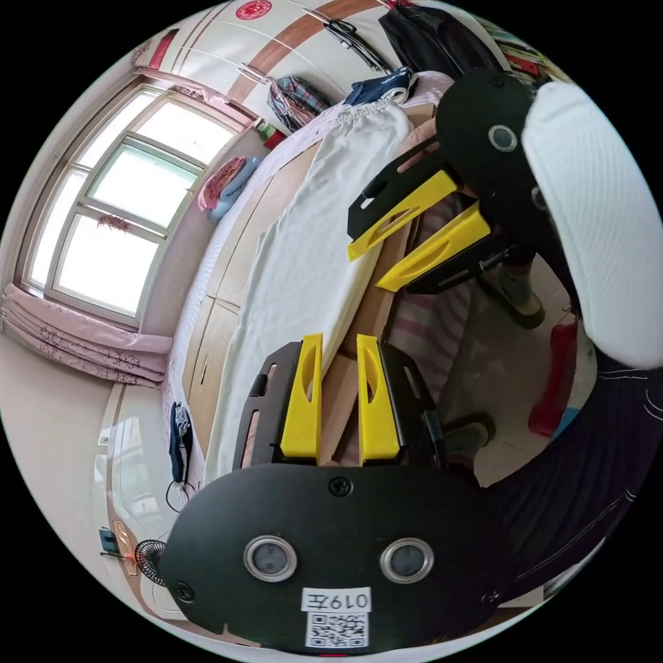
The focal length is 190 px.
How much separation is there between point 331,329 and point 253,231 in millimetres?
685

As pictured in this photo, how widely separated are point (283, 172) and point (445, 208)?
34.55 inches

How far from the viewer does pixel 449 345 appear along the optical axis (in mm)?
334

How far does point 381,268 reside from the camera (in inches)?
9.79

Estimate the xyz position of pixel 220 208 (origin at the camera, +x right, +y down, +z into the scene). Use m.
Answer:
(-1.177, -1.349, 1.559)

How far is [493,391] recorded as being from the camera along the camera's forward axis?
24.19 inches

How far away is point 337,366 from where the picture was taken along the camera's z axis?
0.254m

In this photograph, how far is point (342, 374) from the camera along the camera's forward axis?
0.805 feet

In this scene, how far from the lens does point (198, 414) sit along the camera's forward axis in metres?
0.641

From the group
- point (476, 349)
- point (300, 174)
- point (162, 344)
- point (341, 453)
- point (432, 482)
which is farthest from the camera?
point (162, 344)

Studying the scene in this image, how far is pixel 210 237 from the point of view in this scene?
190.7 cm

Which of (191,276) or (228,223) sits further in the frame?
(191,276)

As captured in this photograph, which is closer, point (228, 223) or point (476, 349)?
point (476, 349)

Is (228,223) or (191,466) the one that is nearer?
(191,466)

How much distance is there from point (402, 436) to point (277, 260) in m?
0.449

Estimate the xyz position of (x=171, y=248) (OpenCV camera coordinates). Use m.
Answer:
(-1.934, -1.066, 1.689)

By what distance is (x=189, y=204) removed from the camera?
1651 millimetres

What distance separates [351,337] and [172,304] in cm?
253.5

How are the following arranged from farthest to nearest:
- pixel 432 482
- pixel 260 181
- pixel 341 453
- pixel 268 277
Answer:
pixel 260 181 → pixel 268 277 → pixel 341 453 → pixel 432 482

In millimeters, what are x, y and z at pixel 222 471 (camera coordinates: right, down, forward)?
(-279, 335, 370)

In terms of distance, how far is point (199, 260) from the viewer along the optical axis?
1.926m

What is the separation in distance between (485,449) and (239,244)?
4.566 feet

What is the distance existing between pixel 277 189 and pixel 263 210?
0.398ft
